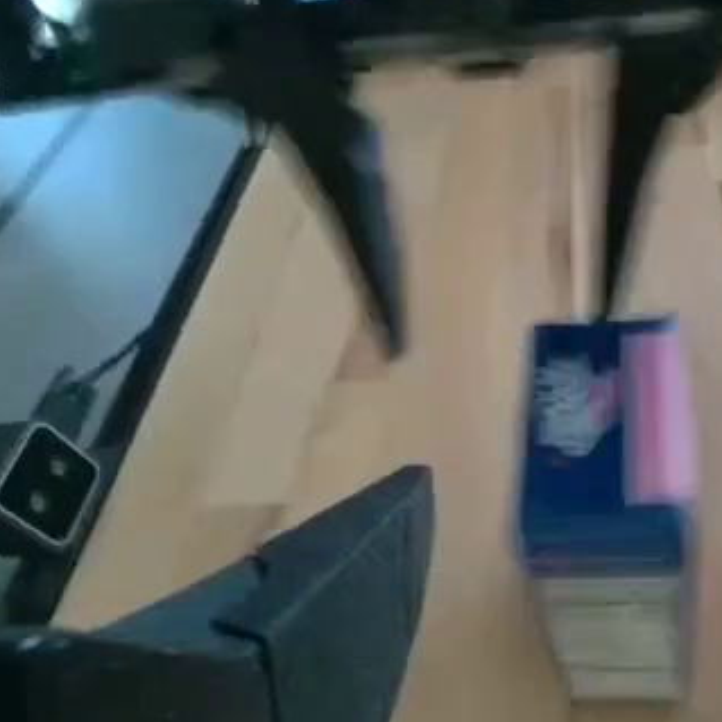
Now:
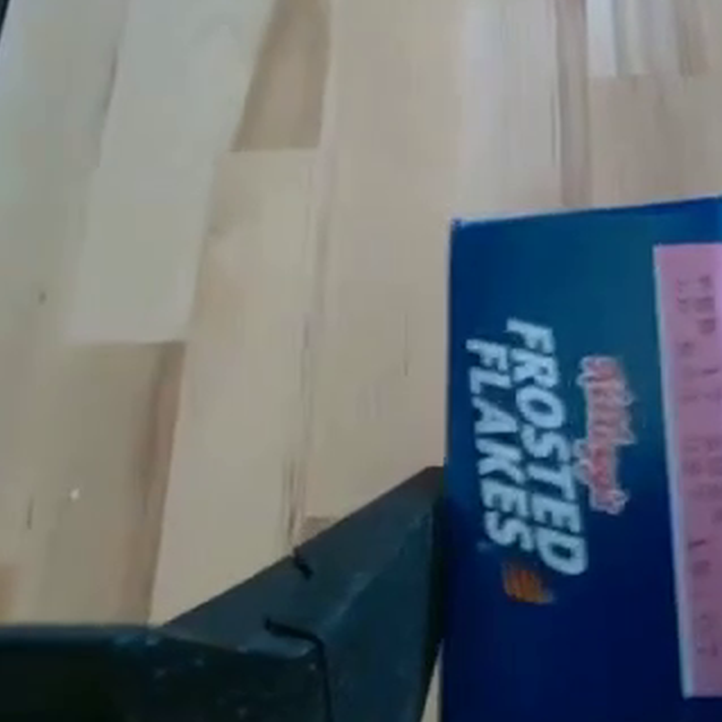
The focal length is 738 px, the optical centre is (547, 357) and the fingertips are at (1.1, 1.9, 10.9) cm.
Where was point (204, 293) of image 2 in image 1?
[306, 470]
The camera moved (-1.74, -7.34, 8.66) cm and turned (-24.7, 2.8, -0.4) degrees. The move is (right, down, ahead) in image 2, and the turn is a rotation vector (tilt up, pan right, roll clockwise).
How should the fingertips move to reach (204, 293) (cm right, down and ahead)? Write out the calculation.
In image 1: (306, 470)
Lens distortion: small
Corrected for the turn = (306, 470) rotated by (24.7, -2.8, 0.4) degrees = (258, 143)
Shift in y = 143 - 293 = -150 px
Pixels from centre = 143 - 357 = -214 px
Depth = (focal length * move down - pixels from centre * move ahead) / shift = (738 * (-7.34) - (-214) * 8.66) / (-150) = (-5416.92 - (-1853.24)) / (-150) = -3563.68 / (-150) = 23.8 cm
Right of the camera = (x - centre x) * depth / focal length = (204 - 547) * 23.8 / 738 = -11.1 cm
Down from the camera = (y - centre y) * depth / focal length = (293 - 357) * 23.8 / 738 = -2.1 cm
From the fingertips = (right, down, depth) - fingertips = (-11.1, -2.1, 23.8) - (1.1, 1.9, 10.9) = (-12.2, -4.0, 12.9) cm
Is that point where the fingertips would close? no
